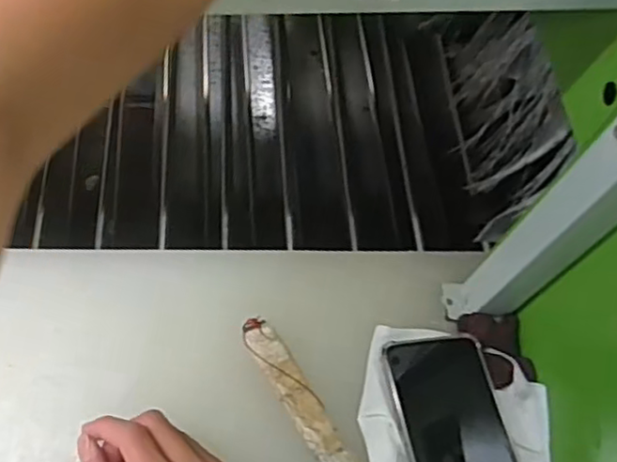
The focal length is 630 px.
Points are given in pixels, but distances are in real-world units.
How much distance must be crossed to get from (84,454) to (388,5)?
35.1cm

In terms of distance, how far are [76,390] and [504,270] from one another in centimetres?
34.1

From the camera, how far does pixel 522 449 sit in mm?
521

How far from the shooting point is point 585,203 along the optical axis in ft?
1.360

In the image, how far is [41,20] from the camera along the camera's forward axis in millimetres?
167

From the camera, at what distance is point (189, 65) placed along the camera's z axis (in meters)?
1.085

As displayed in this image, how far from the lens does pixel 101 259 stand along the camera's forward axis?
0.520 m

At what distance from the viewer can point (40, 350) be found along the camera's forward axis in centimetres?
48.4

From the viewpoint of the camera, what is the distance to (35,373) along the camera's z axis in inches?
18.80

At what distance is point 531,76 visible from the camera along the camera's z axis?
574 mm

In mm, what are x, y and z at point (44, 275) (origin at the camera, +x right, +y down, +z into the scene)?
(-225, 39, 499)

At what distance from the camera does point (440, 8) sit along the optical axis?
1.248 feet

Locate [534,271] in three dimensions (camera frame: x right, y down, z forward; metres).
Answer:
(0.149, 0.029, 0.489)

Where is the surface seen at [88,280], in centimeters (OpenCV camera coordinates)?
(-19.0, 4.3, 51.2)
